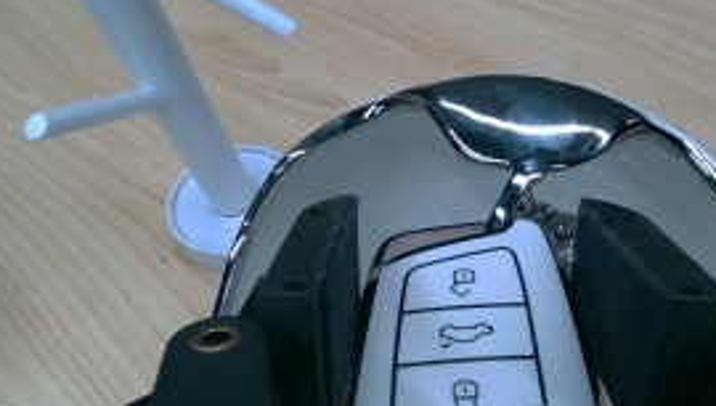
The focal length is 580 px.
From the camera, how far is the car key at (462, 356)? Answer: 3.4 inches.
Need depth of pixel (481, 139) from the camera. Answer: 4.2 inches.
How far apart, point to point, are the car key at (462, 356) and pixel (444, 49)? Answer: 9.8 inches.
